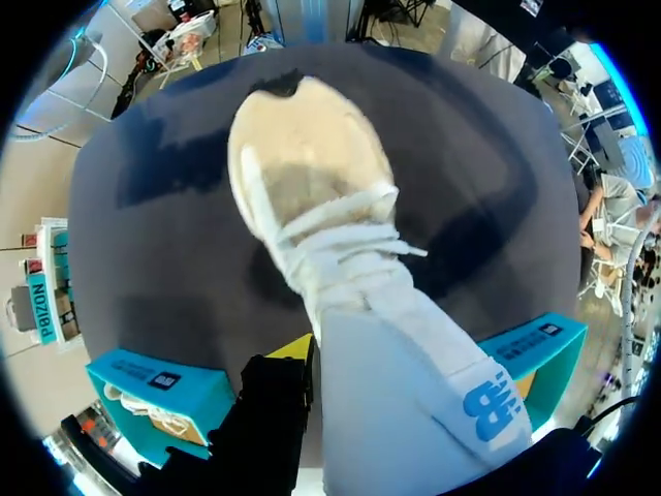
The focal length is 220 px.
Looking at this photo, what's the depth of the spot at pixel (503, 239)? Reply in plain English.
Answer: It's about 12.5 inches away.
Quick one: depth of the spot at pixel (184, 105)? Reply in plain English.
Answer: I'd say 11.8 inches.
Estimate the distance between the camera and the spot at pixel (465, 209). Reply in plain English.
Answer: Roughly 12.4 inches from the viewpoint.
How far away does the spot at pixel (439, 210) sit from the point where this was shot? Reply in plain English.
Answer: It's roughly 12.4 inches from the lens.
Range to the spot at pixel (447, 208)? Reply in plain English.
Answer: 12.4 inches or so.
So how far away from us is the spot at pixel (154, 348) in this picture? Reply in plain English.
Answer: I'd say 12.8 inches.
